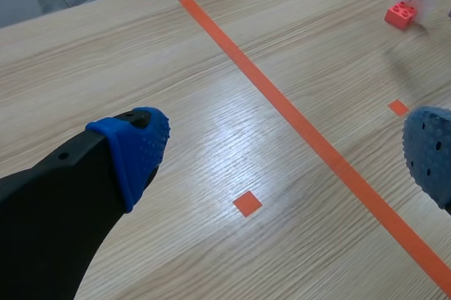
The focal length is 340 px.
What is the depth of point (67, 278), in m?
0.077
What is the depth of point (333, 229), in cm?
31.1
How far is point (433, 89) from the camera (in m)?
0.422
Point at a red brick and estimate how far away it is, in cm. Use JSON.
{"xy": [400, 14], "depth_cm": 48.7}
